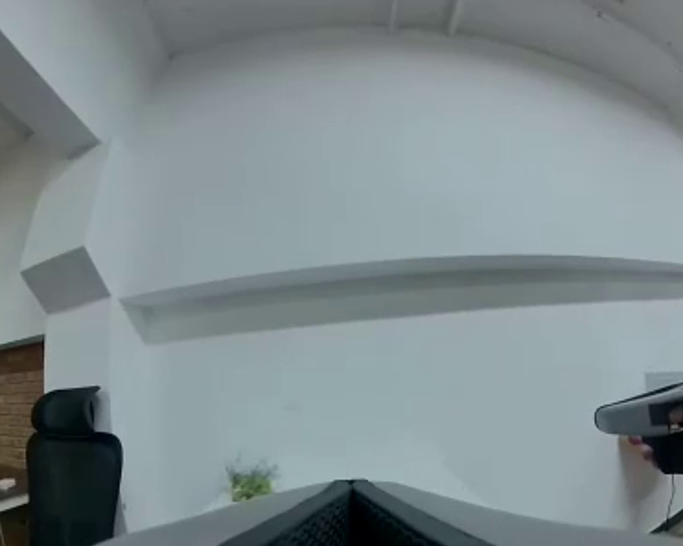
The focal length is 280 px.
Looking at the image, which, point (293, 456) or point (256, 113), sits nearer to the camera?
point (293, 456)

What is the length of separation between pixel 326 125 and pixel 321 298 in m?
0.709

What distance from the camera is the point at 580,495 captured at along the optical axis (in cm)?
66.9

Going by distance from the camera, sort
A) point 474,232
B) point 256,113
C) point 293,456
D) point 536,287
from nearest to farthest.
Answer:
point 293,456, point 474,232, point 536,287, point 256,113

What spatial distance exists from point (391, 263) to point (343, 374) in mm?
408

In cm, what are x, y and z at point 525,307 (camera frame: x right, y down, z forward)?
(73.8, 11.1, 99.2)

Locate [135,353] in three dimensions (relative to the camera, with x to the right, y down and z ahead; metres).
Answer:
(-0.776, 0.265, 0.871)

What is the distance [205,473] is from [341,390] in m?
0.587

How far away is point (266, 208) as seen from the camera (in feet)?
3.177

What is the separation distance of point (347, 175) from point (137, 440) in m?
1.211

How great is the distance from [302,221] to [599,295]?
1335 mm

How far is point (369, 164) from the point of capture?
103.7 centimetres

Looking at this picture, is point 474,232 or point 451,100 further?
point 451,100

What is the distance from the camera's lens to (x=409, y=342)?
3.089 feet

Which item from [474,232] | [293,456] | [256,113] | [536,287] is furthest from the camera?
[256,113]

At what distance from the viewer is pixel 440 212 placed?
954 mm

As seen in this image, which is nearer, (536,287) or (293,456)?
(293,456)

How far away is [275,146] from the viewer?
1089 millimetres

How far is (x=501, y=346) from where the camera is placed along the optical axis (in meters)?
0.931

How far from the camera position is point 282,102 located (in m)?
1.204

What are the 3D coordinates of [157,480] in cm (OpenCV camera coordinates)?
(-70.5, 73.1, 73.0)

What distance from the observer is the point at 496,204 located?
97.3 cm

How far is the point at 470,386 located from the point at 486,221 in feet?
1.959
